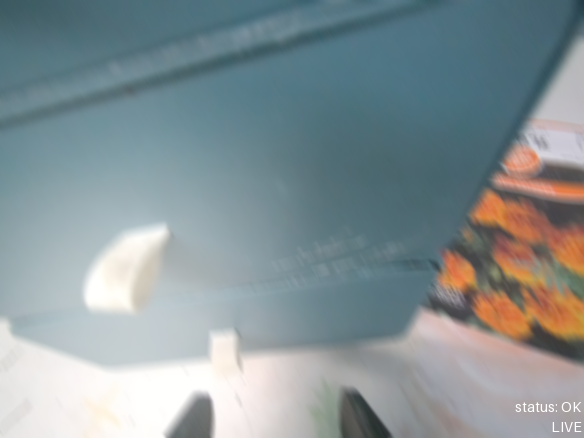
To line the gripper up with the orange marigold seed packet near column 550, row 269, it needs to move 16.2 cm to the right.
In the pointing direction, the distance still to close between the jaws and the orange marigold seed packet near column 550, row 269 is 7.5 cm.
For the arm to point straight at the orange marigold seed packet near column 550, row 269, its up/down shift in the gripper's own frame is 0.6 cm up.
